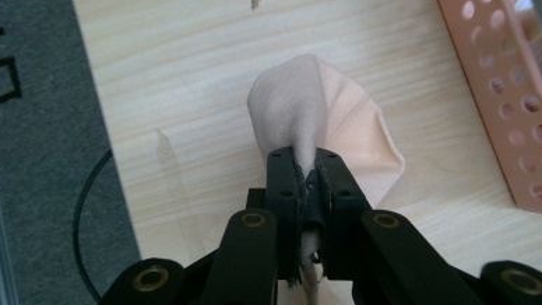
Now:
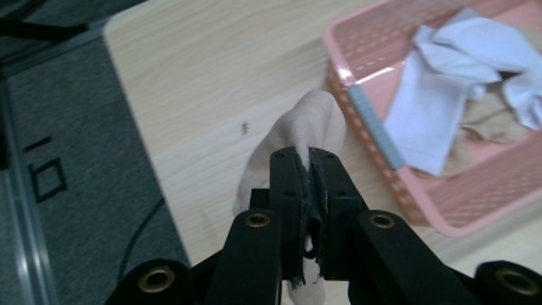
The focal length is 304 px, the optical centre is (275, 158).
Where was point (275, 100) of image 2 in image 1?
out of view
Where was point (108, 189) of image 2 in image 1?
[72, 105]
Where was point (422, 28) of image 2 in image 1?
out of view
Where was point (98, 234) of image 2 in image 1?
[56, 155]
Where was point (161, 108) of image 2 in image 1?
out of view
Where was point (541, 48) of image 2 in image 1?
out of view
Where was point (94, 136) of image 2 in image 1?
[60, 37]
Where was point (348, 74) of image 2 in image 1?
out of view
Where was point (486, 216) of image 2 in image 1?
out of view
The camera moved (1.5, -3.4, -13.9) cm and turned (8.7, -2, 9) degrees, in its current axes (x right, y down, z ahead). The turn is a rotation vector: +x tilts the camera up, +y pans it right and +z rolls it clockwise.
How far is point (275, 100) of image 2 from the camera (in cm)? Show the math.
Same point in image 1: out of view, so can't triangulate
Estimated depth ≈ 35.1 cm
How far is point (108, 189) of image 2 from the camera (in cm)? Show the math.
Same point in image 1: (72, 105)
Lens distortion: small
With the camera's turn undone = (72, 105) rotated by (-8.7, 2, -9) degrees = (86, 183)
Disparity in x = 86 − 108 = -22 px
Pixels from centre = 86 − 275 = -189 px
Depth = (focal length × move right − pixels from centre × move ahead) / disparity = (304 × 1.5 − (-189) × (-13.9)) / (-22) = (456 − 2627.1) / (-22) = -2171.1 / (-22) = 98.7 cm
